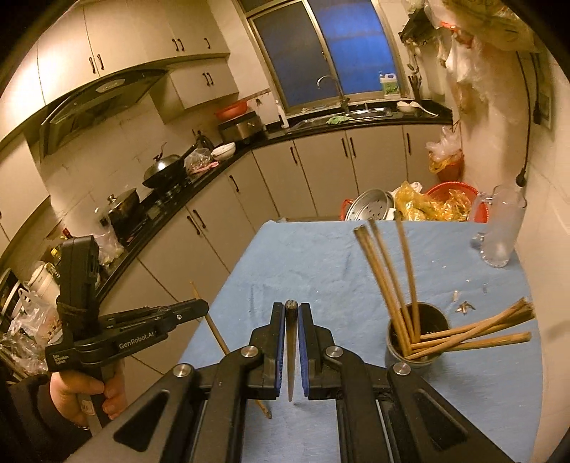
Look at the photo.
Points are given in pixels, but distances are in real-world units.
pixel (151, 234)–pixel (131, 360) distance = 24.5 in
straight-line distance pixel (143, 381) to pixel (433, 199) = 63.0 in
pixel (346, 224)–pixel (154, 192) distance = 55.4 in
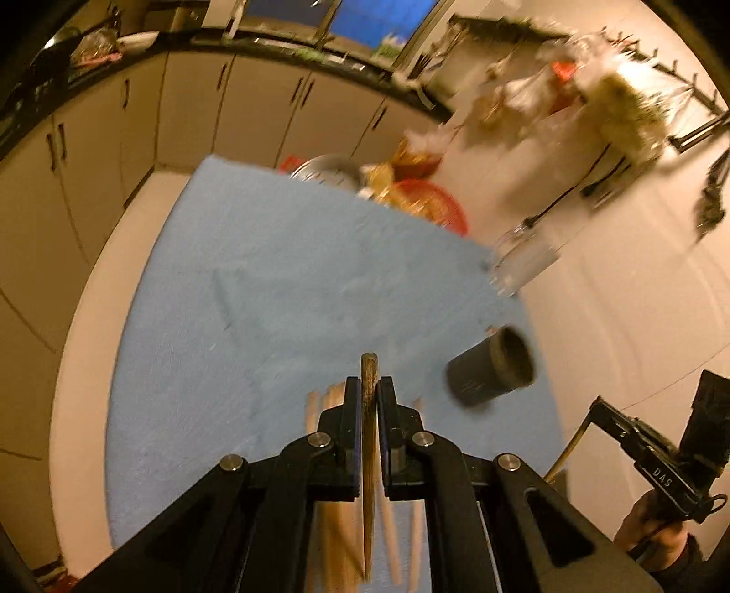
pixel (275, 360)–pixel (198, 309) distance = 3.8 in
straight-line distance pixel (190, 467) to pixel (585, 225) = 34.6 in
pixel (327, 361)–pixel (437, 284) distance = 9.6 in
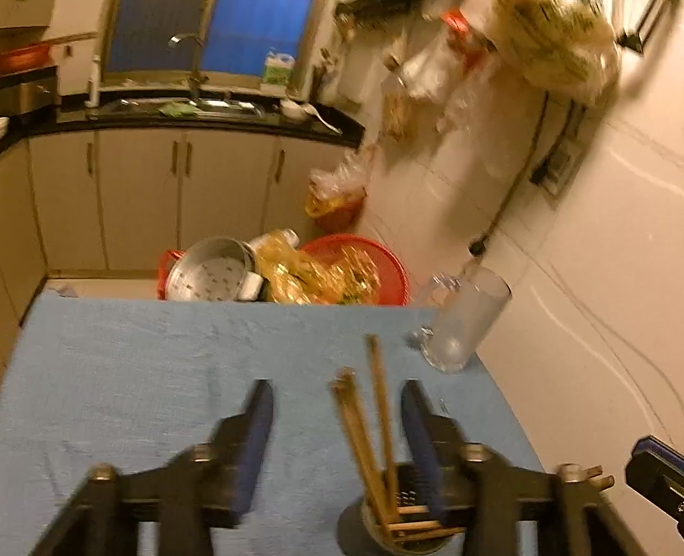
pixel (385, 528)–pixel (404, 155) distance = 39.5 in
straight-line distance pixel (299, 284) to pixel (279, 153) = 26.9 in
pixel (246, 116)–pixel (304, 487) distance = 51.7 in
